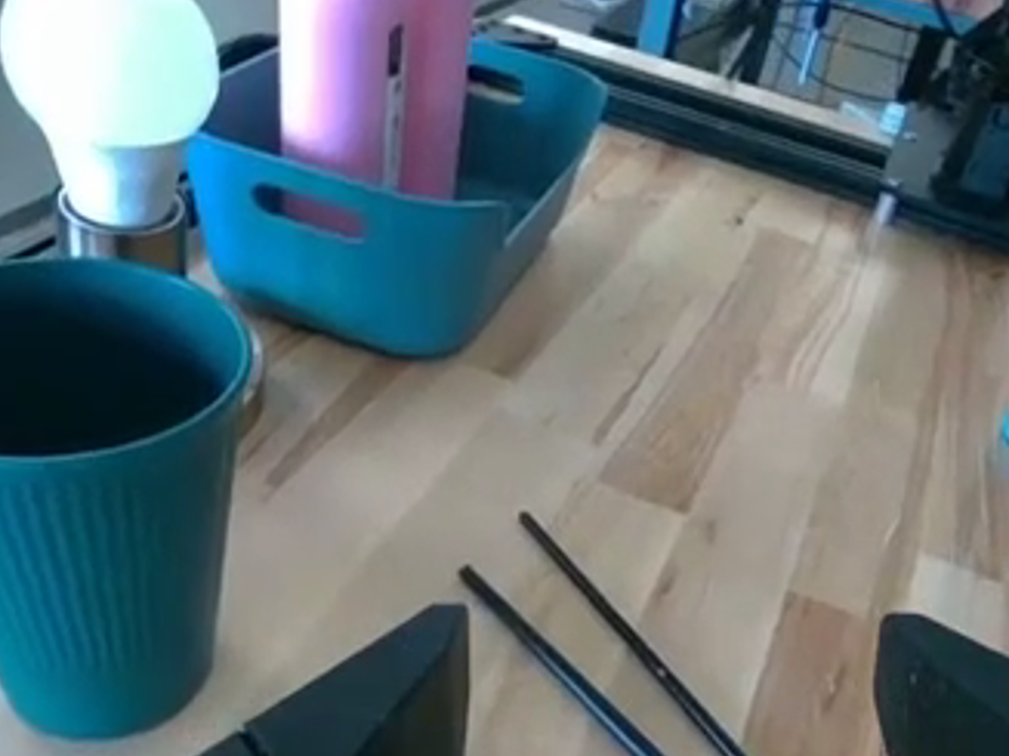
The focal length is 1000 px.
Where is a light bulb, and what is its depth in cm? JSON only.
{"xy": [106, 32], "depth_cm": 27.4}
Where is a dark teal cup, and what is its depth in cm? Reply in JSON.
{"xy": [44, 378], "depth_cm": 25.4}
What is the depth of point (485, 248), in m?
0.396
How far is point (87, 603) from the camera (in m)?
0.226
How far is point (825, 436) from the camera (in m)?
0.443
